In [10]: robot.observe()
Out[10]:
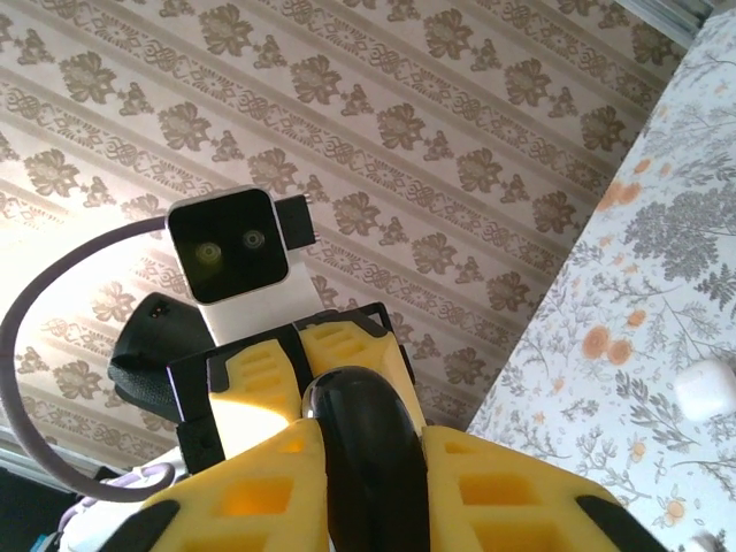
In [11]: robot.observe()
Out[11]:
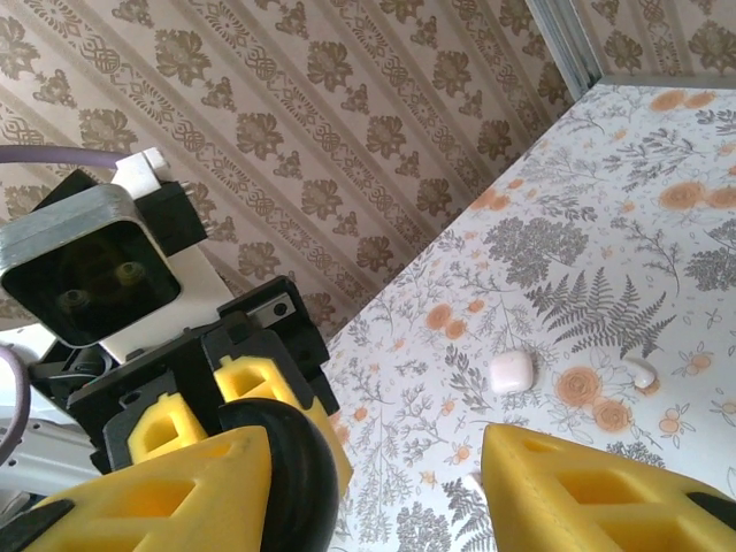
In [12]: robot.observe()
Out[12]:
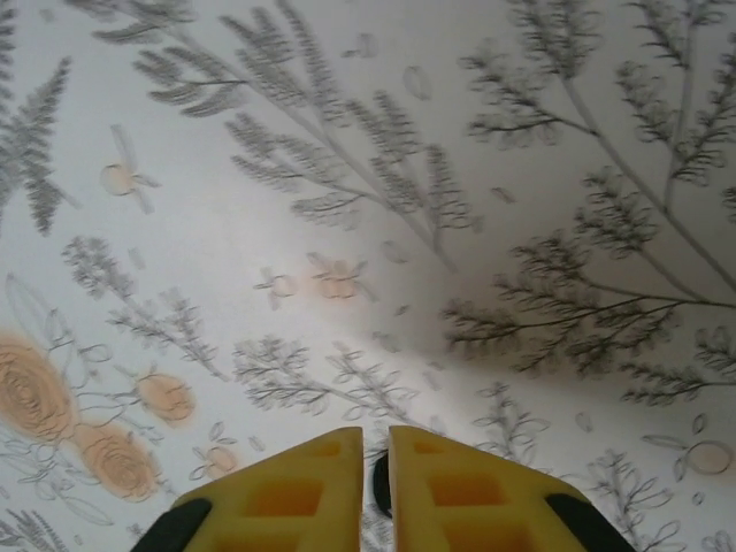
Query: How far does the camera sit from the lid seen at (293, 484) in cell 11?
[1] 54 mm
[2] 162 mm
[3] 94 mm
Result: [3]
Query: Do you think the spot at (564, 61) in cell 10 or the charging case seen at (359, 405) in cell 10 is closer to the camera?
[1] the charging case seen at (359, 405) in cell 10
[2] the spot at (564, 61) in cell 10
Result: [1]
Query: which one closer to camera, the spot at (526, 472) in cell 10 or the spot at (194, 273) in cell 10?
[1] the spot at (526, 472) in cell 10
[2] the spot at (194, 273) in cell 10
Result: [1]
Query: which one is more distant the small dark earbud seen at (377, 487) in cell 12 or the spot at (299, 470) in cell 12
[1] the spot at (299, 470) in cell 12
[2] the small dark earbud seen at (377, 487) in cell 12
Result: [2]
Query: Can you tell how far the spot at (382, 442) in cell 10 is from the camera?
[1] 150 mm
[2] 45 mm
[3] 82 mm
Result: [3]
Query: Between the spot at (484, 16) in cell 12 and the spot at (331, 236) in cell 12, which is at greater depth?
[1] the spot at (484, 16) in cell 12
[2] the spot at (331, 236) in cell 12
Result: [2]
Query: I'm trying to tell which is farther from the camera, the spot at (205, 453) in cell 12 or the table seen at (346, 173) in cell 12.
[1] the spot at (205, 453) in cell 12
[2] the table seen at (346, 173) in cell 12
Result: [1]
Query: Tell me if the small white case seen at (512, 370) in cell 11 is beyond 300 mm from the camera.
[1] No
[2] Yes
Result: [2]
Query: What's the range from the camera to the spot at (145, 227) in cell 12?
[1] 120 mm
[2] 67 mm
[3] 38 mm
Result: [1]
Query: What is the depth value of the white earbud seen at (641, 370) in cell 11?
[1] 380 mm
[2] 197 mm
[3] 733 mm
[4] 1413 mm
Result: [1]
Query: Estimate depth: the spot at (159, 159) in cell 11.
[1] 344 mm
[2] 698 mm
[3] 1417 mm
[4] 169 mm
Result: [4]
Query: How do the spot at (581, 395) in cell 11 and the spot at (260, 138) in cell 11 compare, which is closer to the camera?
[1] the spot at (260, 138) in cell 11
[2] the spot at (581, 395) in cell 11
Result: [2]
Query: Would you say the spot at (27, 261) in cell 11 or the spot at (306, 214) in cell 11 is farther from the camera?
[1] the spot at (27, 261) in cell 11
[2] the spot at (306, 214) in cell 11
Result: [2]
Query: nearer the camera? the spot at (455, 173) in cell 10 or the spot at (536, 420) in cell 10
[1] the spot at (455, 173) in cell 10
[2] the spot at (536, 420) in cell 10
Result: [2]
